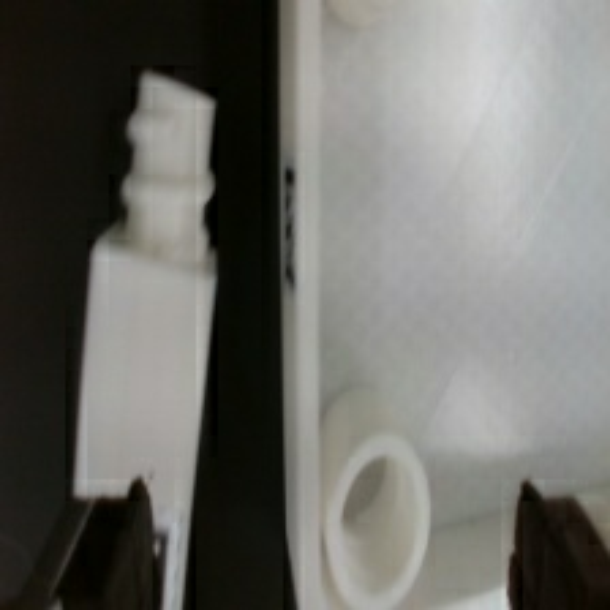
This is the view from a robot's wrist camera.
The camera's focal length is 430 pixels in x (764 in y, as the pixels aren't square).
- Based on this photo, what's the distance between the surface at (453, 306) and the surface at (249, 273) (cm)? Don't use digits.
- eight centimetres
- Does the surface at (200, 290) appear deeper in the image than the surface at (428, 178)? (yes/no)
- no
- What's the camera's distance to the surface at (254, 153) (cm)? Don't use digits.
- fourteen centimetres
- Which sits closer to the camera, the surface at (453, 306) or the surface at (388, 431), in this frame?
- the surface at (388, 431)
